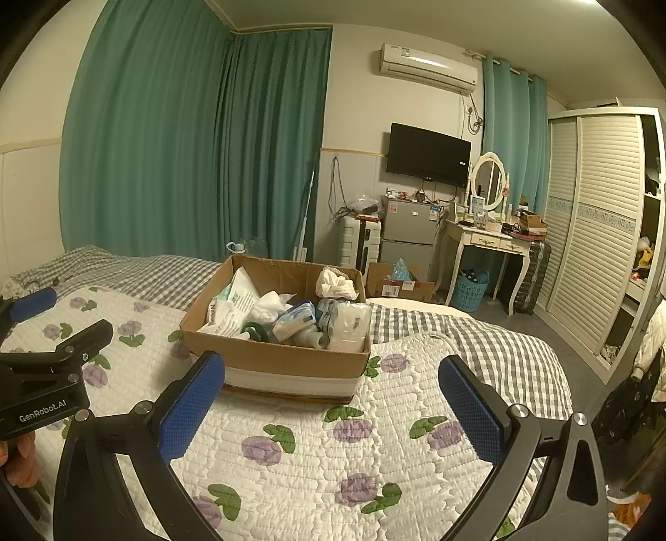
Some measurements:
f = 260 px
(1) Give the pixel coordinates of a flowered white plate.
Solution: Not in frame.
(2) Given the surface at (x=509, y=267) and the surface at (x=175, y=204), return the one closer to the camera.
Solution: surface at (x=175, y=204)
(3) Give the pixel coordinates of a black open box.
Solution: Not in view.
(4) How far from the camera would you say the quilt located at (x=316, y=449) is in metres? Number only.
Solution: 0.25
